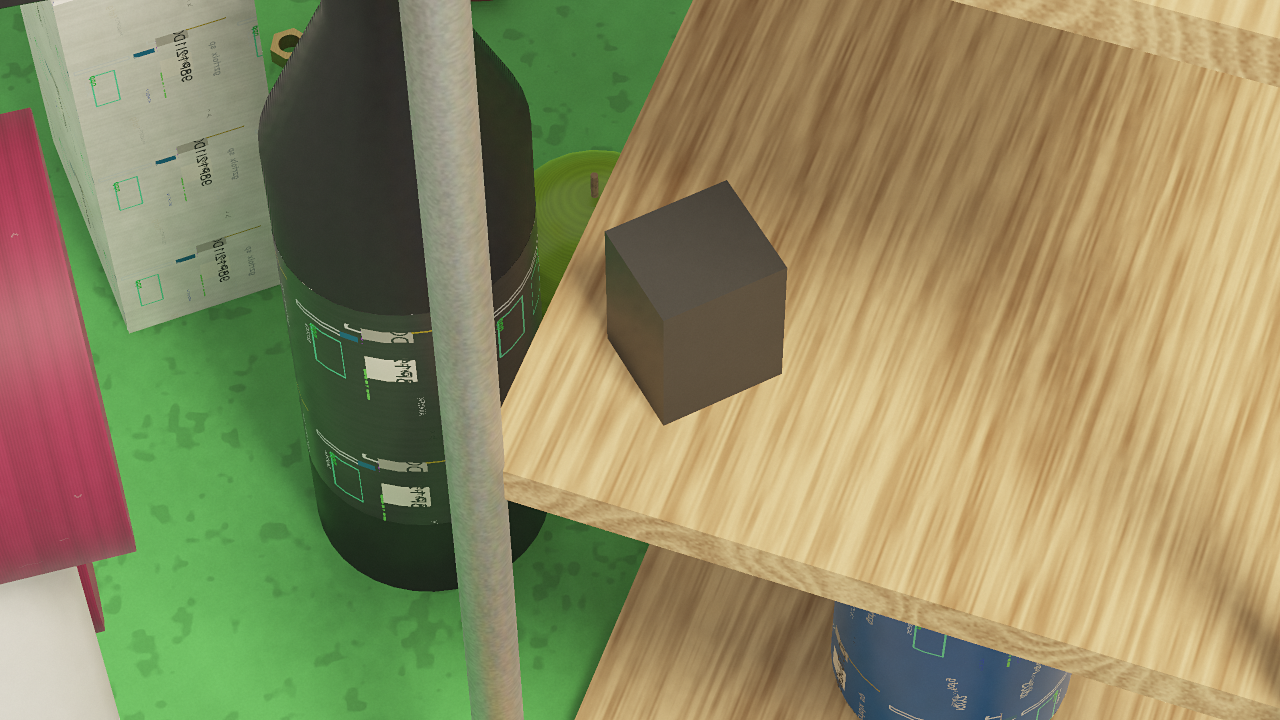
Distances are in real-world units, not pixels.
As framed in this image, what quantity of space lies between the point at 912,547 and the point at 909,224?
0.096 m

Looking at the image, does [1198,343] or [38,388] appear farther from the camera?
[1198,343]

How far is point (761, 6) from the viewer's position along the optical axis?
86.2 cm

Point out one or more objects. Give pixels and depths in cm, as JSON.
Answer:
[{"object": "block", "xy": [695, 301], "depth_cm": 75.2}]

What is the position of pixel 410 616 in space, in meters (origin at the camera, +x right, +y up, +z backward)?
(-0.073, -0.081, -1.023)

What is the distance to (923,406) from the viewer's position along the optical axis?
2.584ft

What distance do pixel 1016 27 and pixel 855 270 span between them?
0.092 m

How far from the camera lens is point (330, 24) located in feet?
2.782

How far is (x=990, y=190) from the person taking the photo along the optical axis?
82.6 cm

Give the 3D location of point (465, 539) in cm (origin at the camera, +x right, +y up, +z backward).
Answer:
(-4.3, -4.4, -79.6)

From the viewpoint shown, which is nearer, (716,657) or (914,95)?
(914,95)

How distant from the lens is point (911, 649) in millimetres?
928

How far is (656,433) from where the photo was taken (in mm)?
784

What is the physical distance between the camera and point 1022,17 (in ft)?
1.920

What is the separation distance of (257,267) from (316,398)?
0.134 metres

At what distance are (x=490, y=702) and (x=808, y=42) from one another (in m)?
0.195

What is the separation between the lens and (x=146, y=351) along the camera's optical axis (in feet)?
3.554

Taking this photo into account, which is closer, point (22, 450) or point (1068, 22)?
point (22, 450)
